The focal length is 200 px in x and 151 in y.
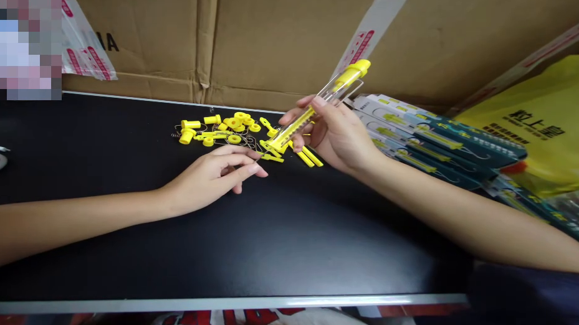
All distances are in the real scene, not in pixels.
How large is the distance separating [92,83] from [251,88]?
0.307m

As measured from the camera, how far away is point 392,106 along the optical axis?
0.408 meters

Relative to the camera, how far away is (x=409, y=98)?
50.2cm

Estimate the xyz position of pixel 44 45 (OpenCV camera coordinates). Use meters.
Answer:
(-0.384, -0.248, 0.204)

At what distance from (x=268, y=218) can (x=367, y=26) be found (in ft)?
1.315

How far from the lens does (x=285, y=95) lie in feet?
1.367

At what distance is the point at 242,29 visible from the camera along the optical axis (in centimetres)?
27.8

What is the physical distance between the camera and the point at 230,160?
0.740 feet

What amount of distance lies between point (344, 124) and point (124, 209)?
24.6 cm

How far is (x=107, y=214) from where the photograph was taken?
0.150 metres

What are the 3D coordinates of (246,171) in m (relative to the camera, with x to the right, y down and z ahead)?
(-0.050, 0.014, 0.236)

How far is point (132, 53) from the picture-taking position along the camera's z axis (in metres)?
0.250

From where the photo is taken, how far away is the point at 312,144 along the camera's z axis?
0.956 feet

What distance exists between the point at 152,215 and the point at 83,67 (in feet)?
1.184

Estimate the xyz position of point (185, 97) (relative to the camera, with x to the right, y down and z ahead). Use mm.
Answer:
(-205, -173, 355)

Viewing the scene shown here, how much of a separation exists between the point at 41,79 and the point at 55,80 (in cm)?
1.9

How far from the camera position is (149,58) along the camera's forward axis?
26.7 centimetres
